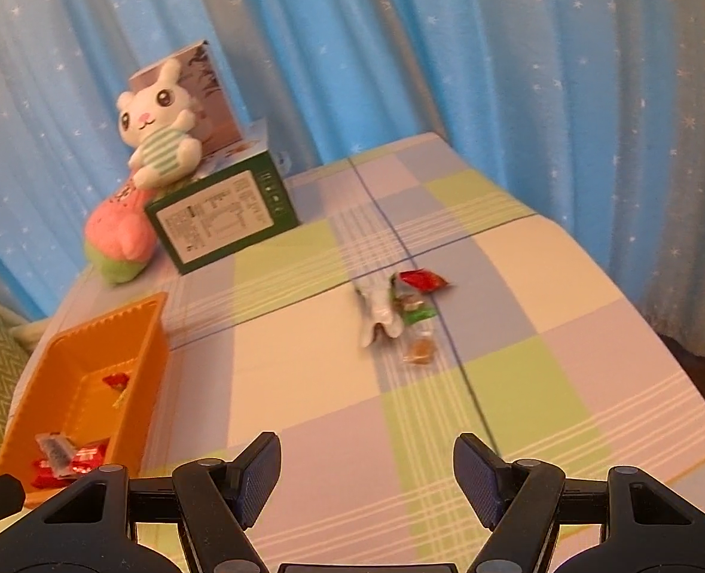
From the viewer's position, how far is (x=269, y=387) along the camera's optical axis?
1.395ft

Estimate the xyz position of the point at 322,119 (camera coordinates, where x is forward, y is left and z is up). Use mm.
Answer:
(908, 66, 356)

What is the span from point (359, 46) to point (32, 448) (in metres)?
0.88

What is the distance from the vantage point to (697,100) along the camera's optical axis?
0.71m

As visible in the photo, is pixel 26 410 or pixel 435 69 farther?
pixel 435 69

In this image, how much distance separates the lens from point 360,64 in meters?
0.85

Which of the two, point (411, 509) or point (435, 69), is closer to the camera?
point (411, 509)

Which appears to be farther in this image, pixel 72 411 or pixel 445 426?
pixel 72 411

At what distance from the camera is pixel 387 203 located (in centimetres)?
64.0

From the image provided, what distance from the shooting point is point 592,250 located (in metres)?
1.03

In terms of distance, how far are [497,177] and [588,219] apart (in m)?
0.25

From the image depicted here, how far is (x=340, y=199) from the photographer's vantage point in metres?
0.70

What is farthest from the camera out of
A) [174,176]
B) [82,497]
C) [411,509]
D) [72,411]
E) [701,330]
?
[701,330]

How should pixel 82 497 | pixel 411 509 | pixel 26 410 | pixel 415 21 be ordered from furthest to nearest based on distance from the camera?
pixel 415 21, pixel 26 410, pixel 411 509, pixel 82 497

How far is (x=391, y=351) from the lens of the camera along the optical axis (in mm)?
413

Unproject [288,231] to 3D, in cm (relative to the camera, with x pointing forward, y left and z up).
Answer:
(66.6, 9.6, 8.4)

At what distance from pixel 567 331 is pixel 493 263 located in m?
0.13

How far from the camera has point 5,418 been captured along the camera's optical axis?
1.02 metres

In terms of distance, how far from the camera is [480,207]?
55.9 centimetres

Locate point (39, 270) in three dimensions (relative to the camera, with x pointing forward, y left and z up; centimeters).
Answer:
(124.9, 105.5, 8.6)

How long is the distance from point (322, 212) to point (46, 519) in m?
0.64

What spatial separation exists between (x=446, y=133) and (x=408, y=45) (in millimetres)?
189

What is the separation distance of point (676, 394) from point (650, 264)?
0.96 meters
